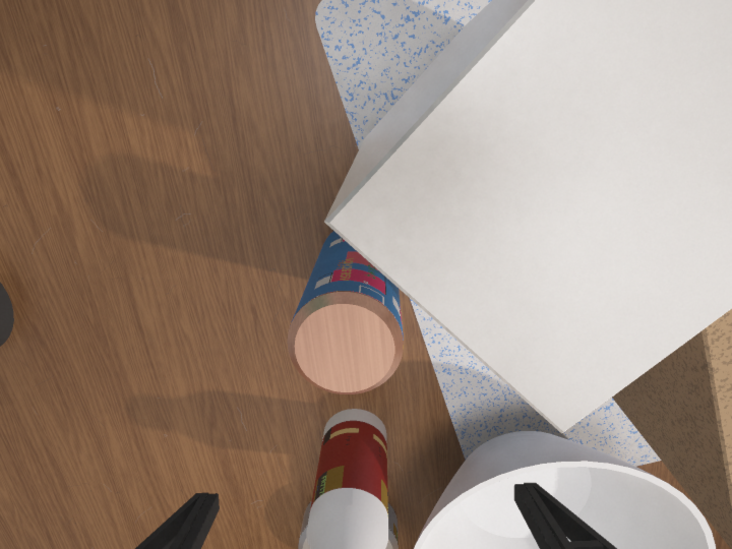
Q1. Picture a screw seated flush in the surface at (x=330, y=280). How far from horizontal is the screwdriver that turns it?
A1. about 0°

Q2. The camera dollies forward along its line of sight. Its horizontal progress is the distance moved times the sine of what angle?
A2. about 20°

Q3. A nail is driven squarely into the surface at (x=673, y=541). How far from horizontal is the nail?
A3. about 27°

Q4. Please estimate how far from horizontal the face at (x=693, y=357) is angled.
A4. about 90°

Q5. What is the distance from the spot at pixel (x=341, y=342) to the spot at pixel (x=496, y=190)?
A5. about 0.13 metres

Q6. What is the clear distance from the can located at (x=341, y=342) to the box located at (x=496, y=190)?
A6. about 0.04 metres

